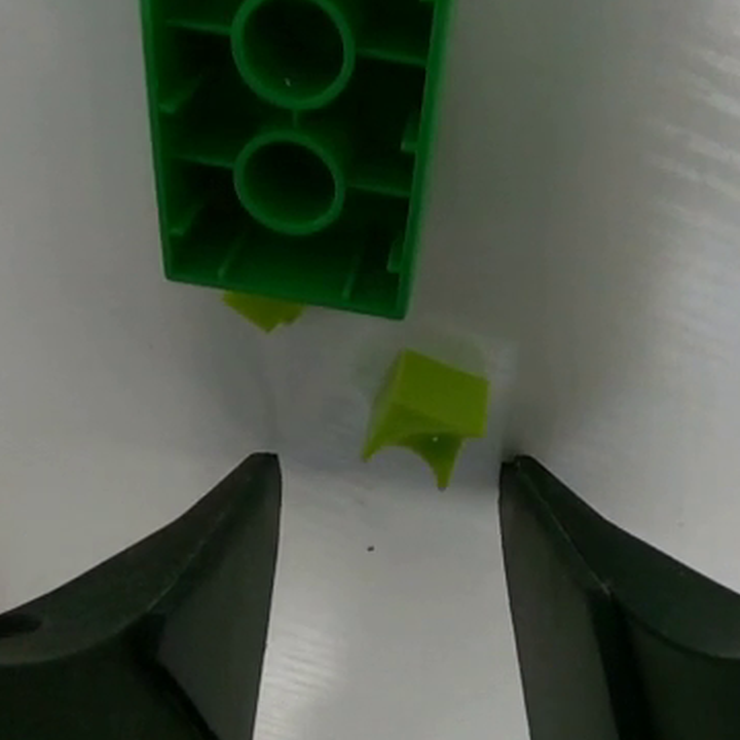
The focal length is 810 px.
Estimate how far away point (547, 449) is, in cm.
14.5
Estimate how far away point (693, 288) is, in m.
0.119
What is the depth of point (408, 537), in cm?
16.6
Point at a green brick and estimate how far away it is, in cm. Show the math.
Location: (294, 5)
Endpoints: (147, 73), (436, 113)
Span in the image = √((436 - 147)² + (113 - 73)²) = 292 px
True span ≈ 3.1 cm
Depth = focal length · true span / span in the image = 810 · 3.1 / 292 = 8.6 cm
